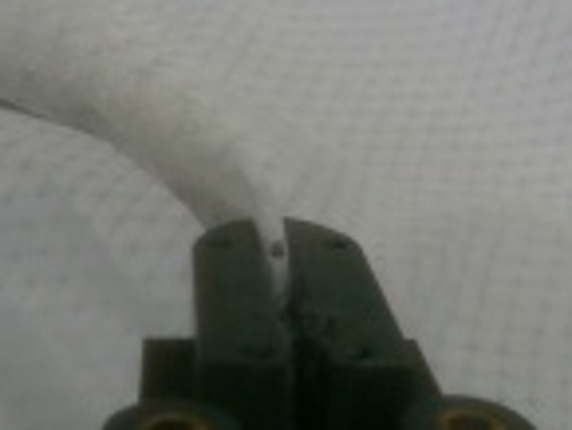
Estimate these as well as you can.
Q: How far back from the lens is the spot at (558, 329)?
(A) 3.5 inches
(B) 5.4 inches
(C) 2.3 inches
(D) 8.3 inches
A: D
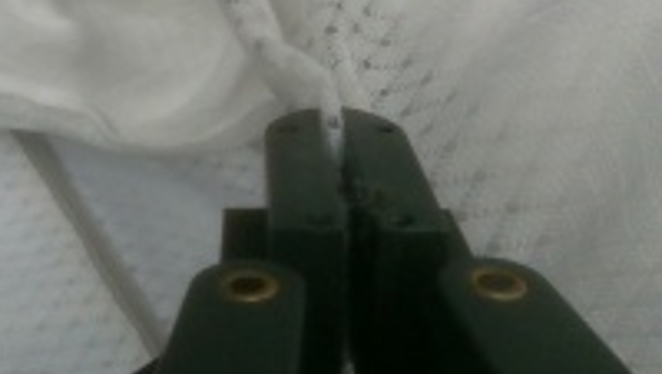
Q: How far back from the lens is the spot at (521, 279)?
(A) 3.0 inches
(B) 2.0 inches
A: A
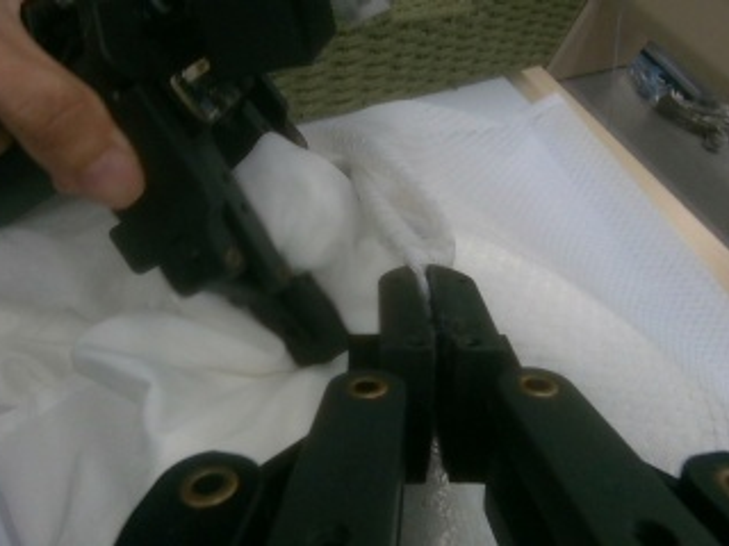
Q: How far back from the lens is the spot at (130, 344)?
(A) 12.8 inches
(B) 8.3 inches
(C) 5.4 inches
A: B
